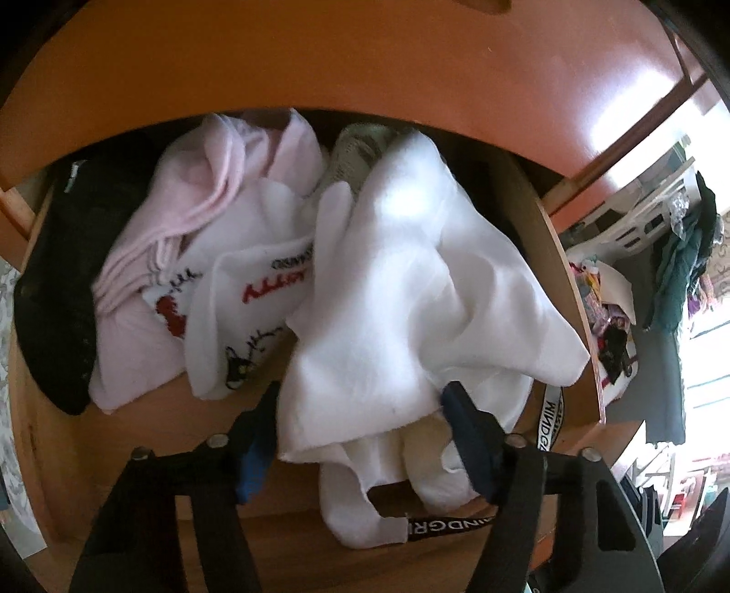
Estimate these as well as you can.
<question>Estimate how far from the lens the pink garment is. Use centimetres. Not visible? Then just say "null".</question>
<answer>9.3 centimetres</answer>
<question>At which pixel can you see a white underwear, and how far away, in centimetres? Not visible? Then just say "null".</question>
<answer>(411, 292), 10.0 centimetres</answer>
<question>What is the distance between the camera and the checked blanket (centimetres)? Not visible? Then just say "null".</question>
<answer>null</answer>
